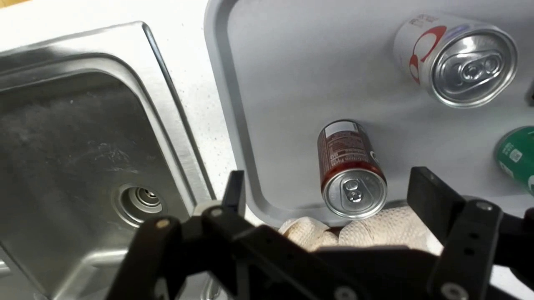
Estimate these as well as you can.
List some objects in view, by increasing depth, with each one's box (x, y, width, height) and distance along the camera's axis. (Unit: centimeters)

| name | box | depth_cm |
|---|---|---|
| white soda can | [393, 13, 125, 95] | 20.3 |
| gray plastic tray | [205, 0, 329, 226] | 32.1 |
| white cloth | [279, 206, 157, 46] | 34.5 |
| stainless steel sink | [0, 22, 213, 278] | 55.0 |

